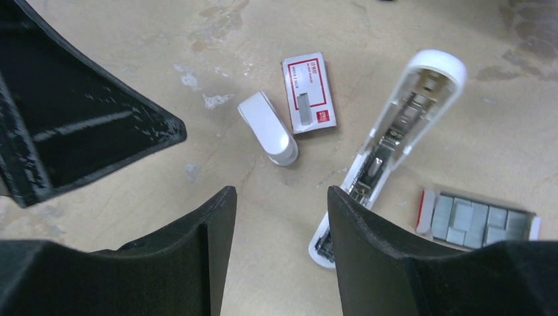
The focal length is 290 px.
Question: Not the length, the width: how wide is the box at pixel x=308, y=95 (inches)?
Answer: 1.4

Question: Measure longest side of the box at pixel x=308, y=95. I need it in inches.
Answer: 2.6

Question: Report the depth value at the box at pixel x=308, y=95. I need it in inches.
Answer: 9.6

